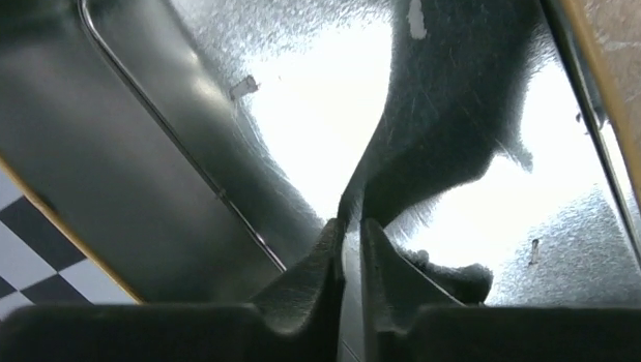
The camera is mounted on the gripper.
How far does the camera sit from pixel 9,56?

11.0 centimeters

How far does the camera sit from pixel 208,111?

14.0 centimeters

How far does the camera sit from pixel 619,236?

12.2 centimeters

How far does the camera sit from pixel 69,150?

11.7 centimeters

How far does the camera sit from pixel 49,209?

11.0 centimeters

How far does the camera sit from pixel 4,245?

18.6 centimeters

